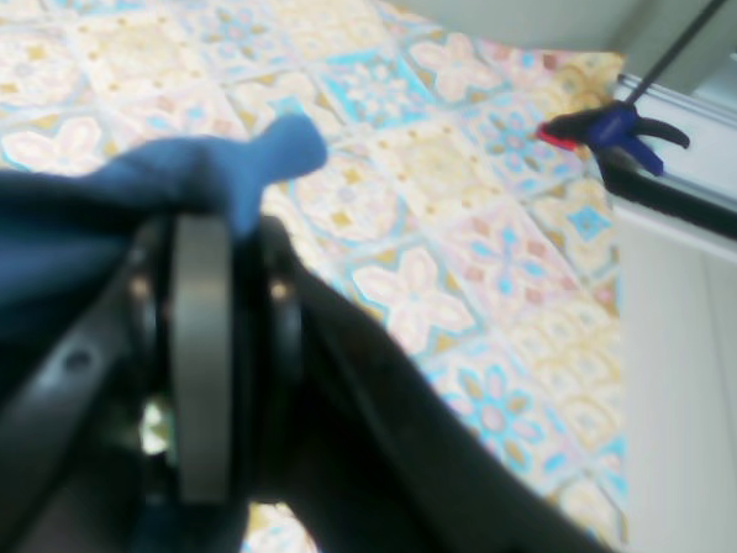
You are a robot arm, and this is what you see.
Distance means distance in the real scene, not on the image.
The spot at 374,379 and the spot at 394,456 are 1.3 centimetres apart.
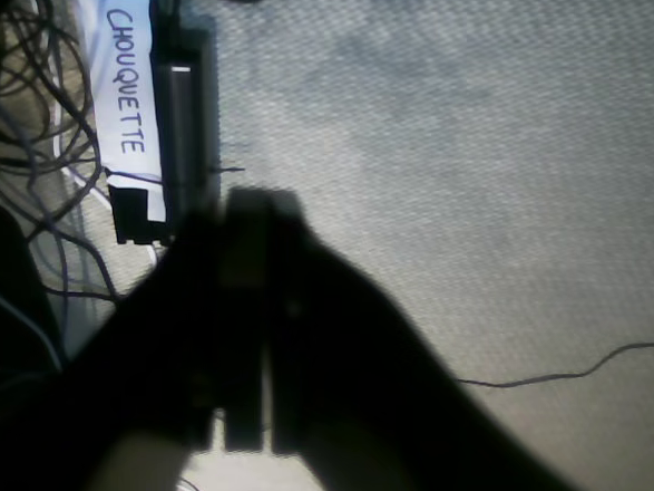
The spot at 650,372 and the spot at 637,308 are 9.5 centimetres apart.
